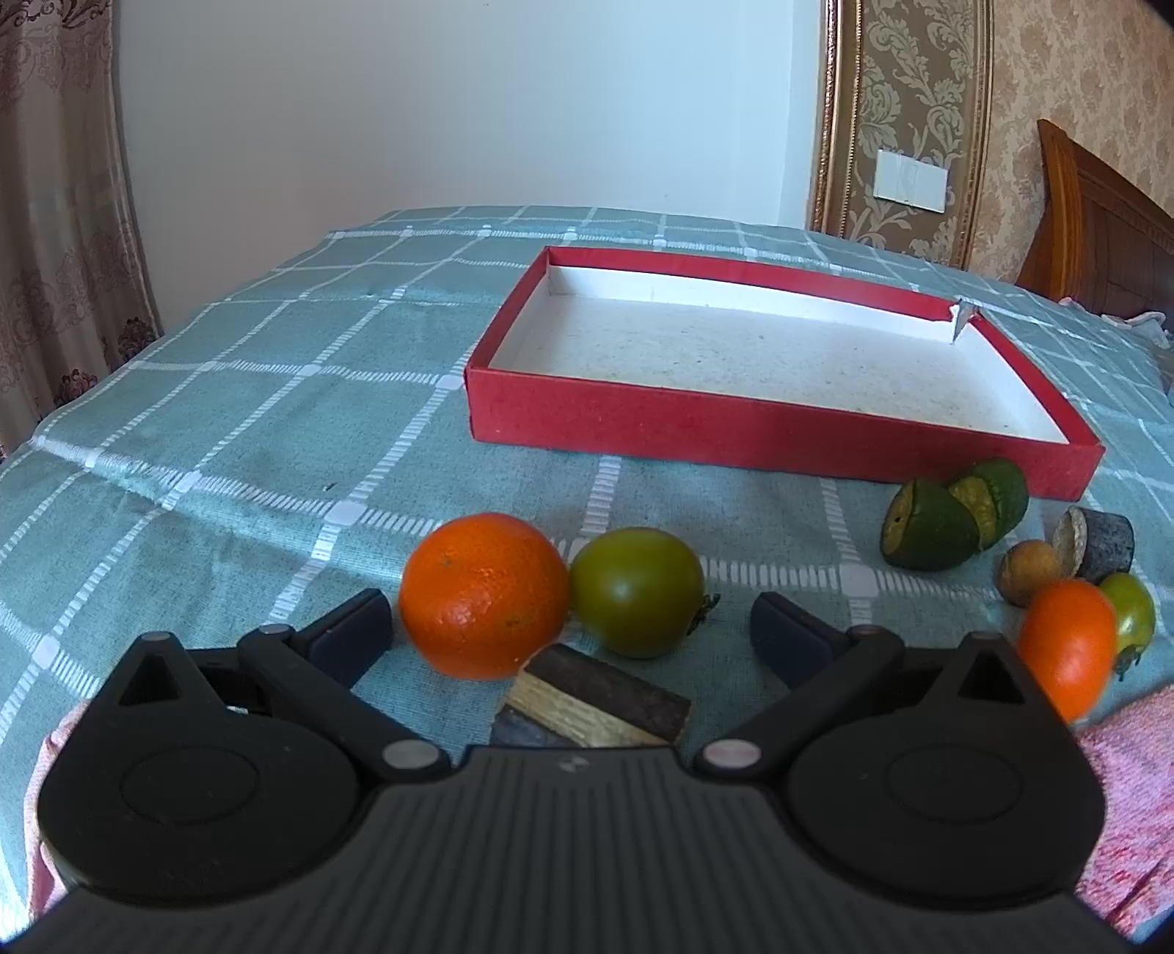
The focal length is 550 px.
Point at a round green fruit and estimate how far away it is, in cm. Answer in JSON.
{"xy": [637, 591], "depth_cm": 12.9}
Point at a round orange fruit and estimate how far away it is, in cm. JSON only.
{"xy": [485, 595], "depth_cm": 12.1}
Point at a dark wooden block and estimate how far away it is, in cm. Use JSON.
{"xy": [602, 698], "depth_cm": 10.1}
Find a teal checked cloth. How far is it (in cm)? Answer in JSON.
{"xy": [221, 412], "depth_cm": 24.5}
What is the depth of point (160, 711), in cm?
5.6
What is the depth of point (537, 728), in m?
0.099
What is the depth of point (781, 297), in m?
0.339
